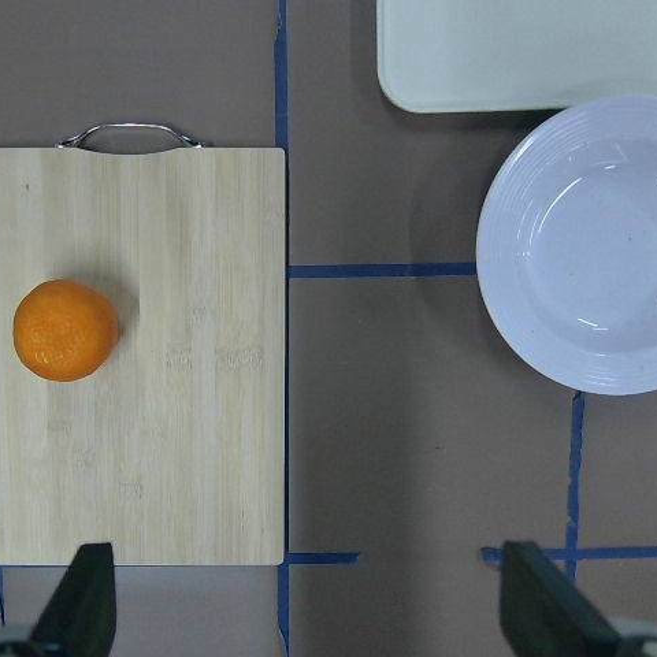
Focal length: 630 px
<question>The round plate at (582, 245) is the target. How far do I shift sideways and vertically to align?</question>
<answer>0.245 m to the right and 0.086 m up</answer>
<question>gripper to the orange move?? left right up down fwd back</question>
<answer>0.143 m to the left, 0.028 m up and 0.277 m forward</answer>
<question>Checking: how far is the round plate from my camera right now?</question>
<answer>0.500 m</answer>
